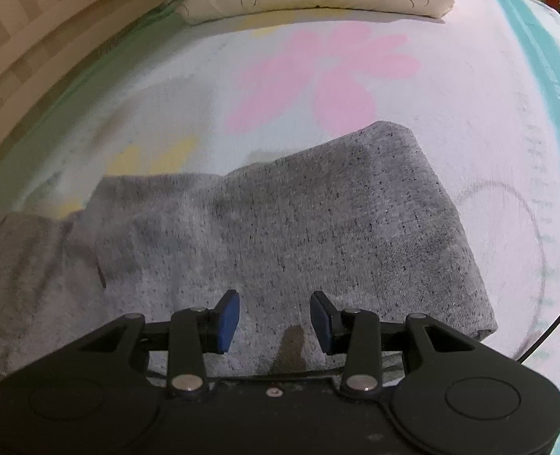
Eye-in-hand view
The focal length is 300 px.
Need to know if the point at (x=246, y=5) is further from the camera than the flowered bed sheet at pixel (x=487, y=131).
Yes.

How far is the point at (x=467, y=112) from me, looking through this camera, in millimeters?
246 mm.

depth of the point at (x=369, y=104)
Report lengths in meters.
0.274 m.

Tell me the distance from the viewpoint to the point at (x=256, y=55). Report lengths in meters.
0.404 m.

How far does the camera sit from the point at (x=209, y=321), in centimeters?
9.7 cm.

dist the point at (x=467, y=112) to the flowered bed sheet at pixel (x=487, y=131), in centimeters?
3.3 cm.

